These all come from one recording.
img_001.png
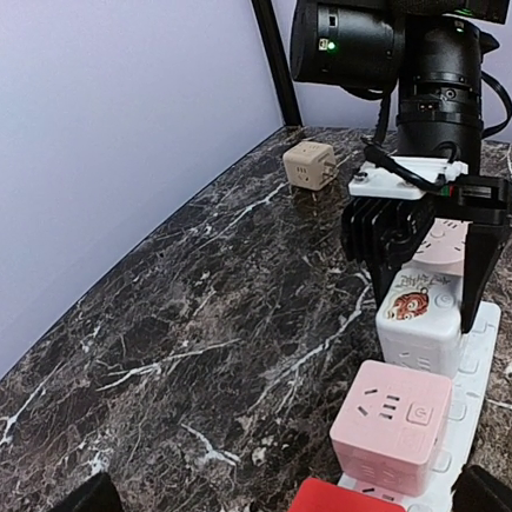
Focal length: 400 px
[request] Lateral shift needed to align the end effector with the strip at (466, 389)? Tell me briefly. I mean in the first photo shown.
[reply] About 135 millimeters to the right.
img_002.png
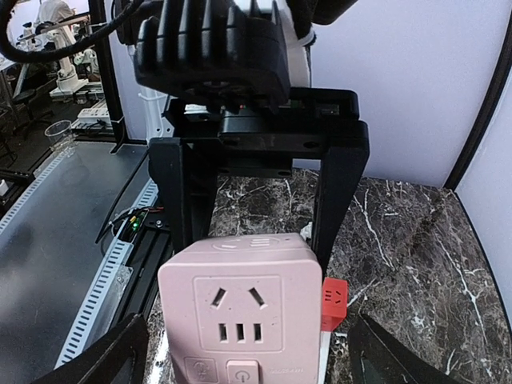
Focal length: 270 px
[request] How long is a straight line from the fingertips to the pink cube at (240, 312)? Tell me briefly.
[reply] I'd put it at 10 millimeters.
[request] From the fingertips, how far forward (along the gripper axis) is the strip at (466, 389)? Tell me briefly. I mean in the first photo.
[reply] It's 156 millimeters.
